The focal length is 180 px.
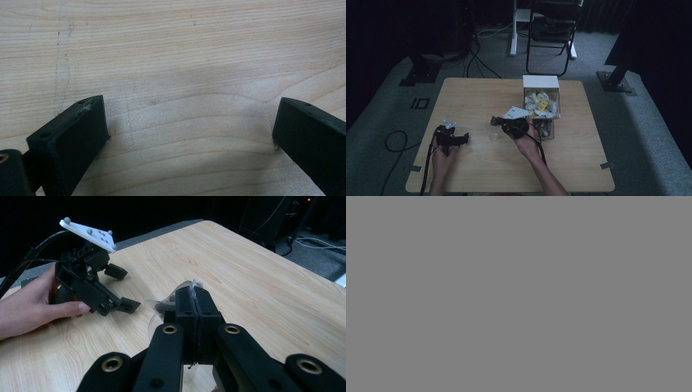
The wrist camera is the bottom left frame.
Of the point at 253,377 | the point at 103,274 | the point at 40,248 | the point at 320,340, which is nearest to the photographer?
the point at 253,377

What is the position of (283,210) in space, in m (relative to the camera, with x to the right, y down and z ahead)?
(0.808, -0.603, 1.282)

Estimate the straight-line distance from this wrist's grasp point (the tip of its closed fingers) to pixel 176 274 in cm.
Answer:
27.5

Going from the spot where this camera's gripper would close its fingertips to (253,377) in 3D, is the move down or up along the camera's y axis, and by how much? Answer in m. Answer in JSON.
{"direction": "down", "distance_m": 0.017}

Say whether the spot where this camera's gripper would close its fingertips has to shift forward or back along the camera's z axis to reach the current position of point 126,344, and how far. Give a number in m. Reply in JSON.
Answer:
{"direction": "forward", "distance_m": 0.158}

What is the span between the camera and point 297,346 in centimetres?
27.2

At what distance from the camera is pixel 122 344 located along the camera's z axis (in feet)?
0.887

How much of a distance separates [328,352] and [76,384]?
36.4cm

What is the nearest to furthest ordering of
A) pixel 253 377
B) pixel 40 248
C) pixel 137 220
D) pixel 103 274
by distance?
pixel 253 377 < pixel 40 248 < pixel 103 274 < pixel 137 220

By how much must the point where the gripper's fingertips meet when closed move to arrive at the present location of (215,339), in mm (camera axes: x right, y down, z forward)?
(10, 13, -36)

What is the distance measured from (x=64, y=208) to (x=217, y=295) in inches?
32.53

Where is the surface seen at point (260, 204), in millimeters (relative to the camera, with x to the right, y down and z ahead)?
(668, -683, 1348)

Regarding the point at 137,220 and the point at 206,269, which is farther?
the point at 137,220

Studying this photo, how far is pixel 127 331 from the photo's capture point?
0.286 meters

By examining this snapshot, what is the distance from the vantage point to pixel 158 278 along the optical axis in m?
0.376

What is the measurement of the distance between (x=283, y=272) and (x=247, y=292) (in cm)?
11.8

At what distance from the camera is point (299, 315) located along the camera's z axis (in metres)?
0.314

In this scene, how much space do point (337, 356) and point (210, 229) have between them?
0.414 m

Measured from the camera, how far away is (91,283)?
247 mm

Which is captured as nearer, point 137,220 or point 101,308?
point 101,308

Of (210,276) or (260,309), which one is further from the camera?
(210,276)

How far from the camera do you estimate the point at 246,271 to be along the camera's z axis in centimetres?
39.5

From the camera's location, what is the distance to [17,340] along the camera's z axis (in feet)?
0.892

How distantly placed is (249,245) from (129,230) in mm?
795

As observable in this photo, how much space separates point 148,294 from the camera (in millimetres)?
343

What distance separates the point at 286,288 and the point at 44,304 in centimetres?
43.4

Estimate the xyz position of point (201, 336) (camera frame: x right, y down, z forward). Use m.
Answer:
(0.013, 0.019, 0.081)
